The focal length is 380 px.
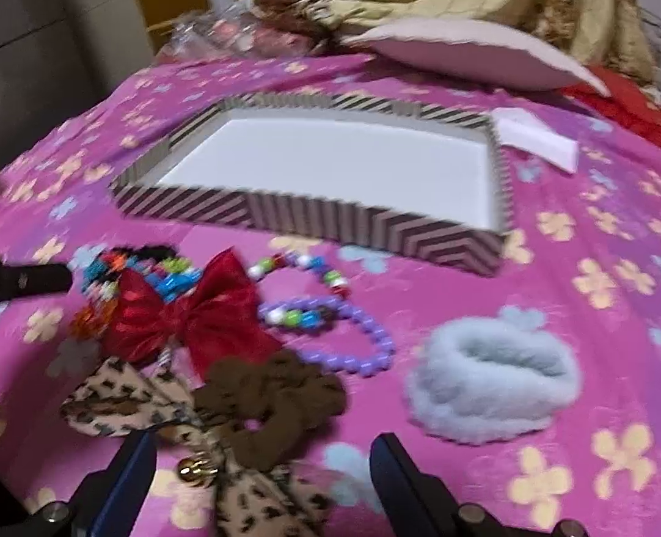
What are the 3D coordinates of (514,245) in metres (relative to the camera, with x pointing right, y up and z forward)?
(0.142, 0.023, 0.264)

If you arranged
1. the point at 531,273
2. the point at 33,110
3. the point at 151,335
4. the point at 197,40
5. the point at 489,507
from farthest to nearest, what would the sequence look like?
the point at 33,110
the point at 197,40
the point at 531,273
the point at 151,335
the point at 489,507

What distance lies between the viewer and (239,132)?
43.3 cm

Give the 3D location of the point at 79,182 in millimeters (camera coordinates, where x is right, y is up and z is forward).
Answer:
(-313, 127, 398)

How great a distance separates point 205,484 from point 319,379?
0.074 metres

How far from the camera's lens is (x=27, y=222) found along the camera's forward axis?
0.350m

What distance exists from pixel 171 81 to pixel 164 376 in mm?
775

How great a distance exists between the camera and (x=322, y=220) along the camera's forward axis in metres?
0.255

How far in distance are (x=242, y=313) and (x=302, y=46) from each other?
903 millimetres

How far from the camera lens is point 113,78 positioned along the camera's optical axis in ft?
4.787

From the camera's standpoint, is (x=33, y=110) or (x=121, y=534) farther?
(x=33, y=110)

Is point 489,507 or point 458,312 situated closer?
point 489,507

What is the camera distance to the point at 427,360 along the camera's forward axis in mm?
151

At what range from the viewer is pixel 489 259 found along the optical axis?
0.757 ft

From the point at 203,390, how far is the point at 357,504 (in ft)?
0.294

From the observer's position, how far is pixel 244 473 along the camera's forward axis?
129 mm

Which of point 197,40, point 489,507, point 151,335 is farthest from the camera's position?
point 197,40

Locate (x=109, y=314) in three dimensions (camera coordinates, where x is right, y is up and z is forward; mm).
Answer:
(-149, -27, 221)

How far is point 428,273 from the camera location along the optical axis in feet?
0.805

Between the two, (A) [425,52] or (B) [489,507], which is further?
(A) [425,52]

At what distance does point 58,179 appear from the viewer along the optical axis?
409 mm

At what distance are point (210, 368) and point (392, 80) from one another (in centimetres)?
58.7

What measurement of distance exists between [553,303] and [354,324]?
0.461 feet
